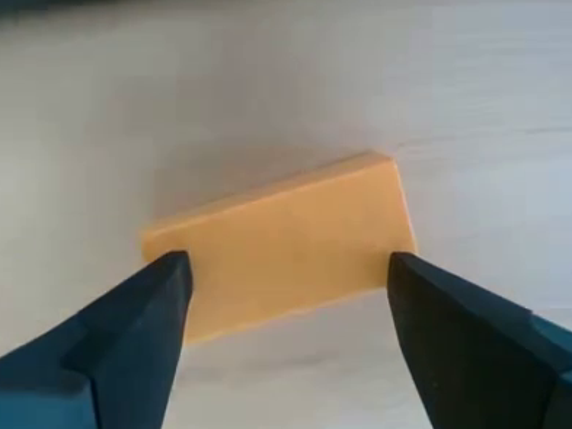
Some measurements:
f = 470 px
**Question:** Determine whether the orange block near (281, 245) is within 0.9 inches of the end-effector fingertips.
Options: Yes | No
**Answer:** Yes

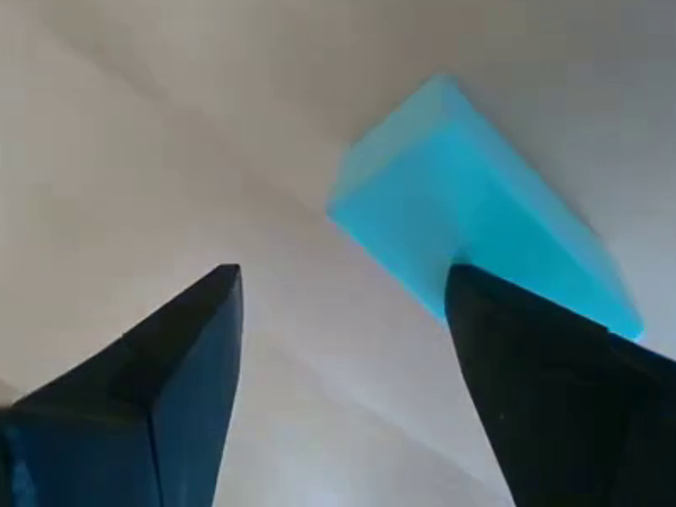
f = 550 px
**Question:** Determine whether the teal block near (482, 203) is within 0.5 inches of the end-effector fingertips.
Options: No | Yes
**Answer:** No

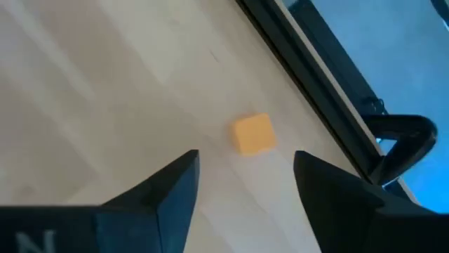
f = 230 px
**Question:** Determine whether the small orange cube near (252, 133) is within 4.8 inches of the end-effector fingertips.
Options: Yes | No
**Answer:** Yes

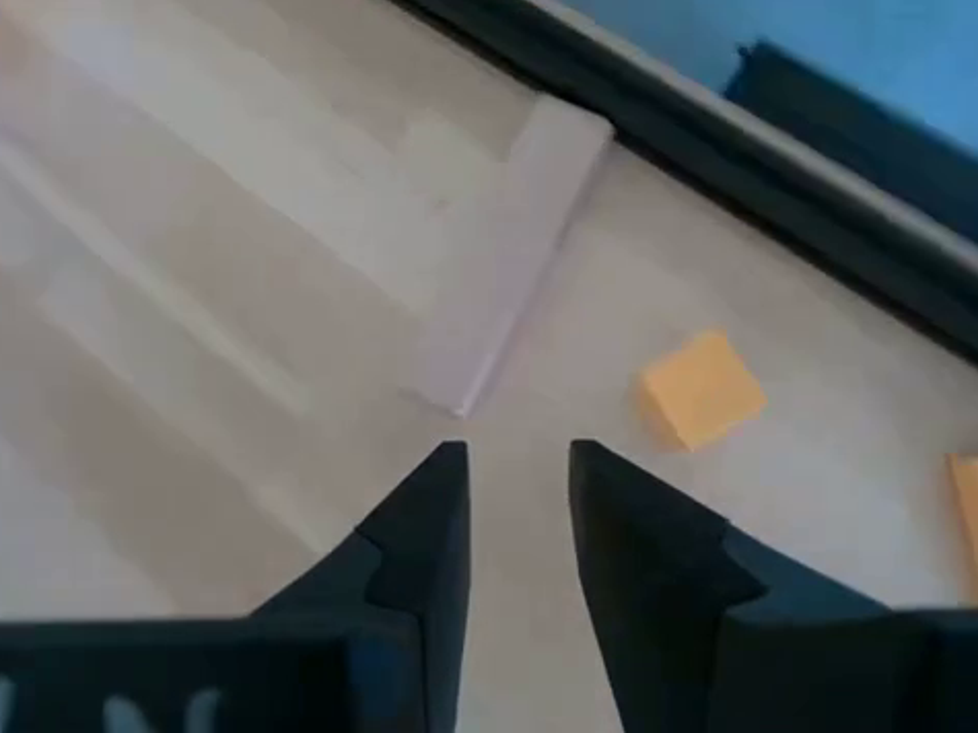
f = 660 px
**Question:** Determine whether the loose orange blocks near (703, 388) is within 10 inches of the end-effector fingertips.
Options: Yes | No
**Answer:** Yes

